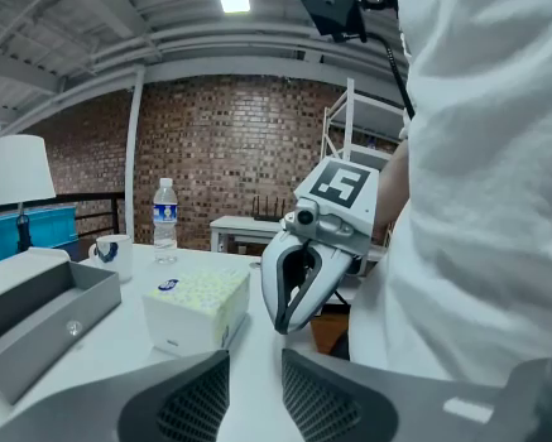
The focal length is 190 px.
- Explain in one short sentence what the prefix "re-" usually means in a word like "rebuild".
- The prefix "re-" usually means "again".
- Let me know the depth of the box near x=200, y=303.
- 0.16 m
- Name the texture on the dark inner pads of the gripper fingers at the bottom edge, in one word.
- Crosshatched
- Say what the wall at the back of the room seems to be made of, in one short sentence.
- The back wall seems to be made of bricks.
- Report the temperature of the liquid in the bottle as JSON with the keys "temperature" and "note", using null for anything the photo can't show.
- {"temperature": null, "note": "The photo can't show how warm or cold the liquid is."}
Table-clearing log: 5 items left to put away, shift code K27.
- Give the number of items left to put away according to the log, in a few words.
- 5 items left
